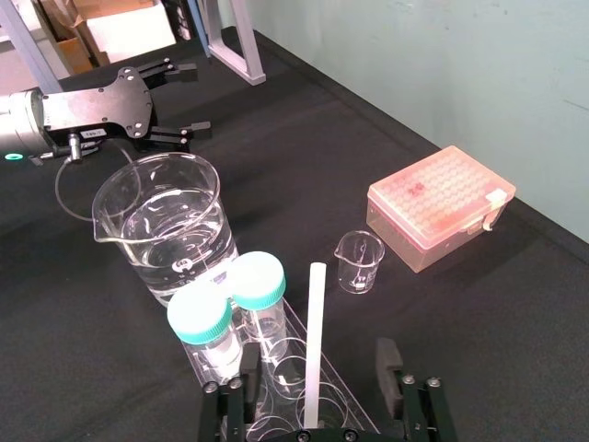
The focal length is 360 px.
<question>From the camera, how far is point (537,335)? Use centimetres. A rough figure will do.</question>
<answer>about 30 centimetres</answer>
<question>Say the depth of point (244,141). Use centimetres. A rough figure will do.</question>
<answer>about 50 centimetres</answer>
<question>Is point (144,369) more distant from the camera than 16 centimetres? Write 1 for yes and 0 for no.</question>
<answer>1</answer>
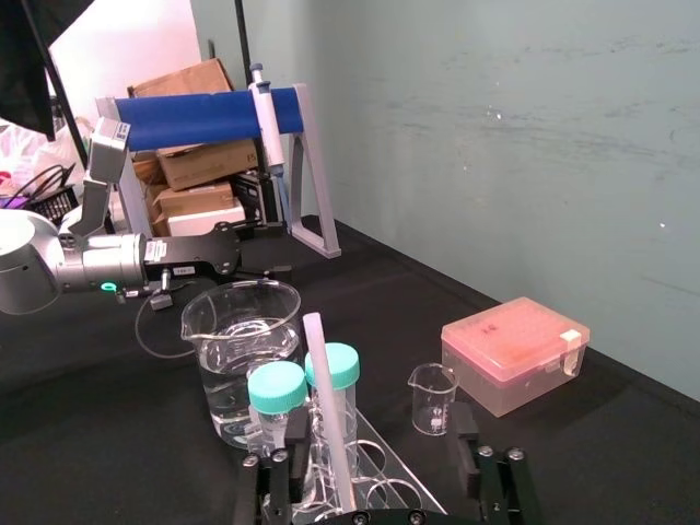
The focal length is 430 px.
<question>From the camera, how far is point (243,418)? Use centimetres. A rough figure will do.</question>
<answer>about 34 centimetres</answer>
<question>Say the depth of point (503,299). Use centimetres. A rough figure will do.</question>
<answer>about 94 centimetres</answer>
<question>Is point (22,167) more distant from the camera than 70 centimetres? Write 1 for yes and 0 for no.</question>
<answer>1</answer>
